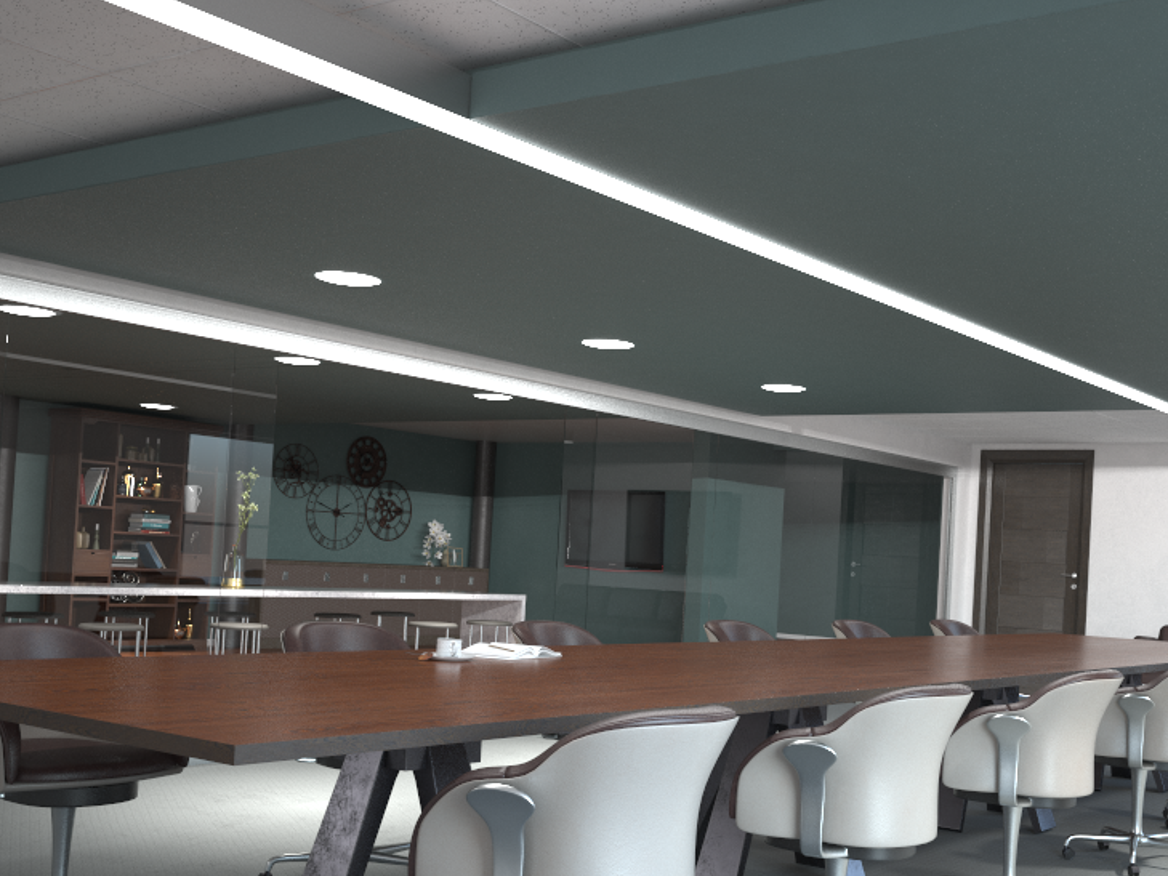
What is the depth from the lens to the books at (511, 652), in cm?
413.3
